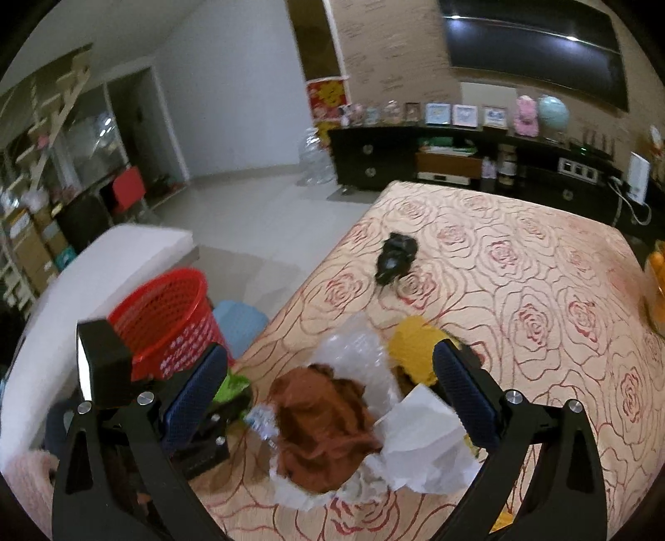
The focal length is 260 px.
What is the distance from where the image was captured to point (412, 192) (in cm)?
55.5

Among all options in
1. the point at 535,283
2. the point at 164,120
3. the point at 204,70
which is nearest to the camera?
the point at 535,283

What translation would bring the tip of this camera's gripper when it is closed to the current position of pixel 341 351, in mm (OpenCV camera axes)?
(8, 28, 79)

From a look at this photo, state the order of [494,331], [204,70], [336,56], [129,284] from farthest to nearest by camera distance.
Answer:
[204,70] → [336,56] → [129,284] → [494,331]

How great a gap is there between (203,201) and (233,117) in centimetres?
93.5

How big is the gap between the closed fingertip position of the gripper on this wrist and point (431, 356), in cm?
10.1

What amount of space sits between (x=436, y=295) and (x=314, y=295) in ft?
0.53

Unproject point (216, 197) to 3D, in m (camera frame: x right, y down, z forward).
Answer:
(-1.111, -0.750, 2.264)

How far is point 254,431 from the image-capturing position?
0.21 meters

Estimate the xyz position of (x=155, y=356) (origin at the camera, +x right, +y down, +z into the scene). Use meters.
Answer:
(-0.187, 0.088, 0.217)

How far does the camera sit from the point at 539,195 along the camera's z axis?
881 mm

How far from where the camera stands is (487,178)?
3.992 feet

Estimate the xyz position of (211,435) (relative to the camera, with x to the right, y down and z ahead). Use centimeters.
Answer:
(-9.2, 12.4, 15.4)

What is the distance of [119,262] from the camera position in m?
0.54

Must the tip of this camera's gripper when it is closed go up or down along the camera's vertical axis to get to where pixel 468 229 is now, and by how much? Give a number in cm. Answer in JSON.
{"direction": "up", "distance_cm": 11.7}

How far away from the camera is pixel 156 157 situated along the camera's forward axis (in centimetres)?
325.3

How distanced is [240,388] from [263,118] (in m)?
2.44

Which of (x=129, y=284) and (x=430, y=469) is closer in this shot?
(x=430, y=469)

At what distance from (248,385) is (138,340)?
267mm

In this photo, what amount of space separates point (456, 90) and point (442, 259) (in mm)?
1502

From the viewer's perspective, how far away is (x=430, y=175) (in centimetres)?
127.4

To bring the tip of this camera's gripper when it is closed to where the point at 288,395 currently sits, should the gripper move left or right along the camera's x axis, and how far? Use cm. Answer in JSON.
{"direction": "left", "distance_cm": 2.2}

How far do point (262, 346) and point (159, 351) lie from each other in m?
0.12

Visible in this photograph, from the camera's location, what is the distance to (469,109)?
95.4 cm

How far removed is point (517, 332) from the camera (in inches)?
9.27

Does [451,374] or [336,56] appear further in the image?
[336,56]

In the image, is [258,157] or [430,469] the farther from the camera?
[258,157]
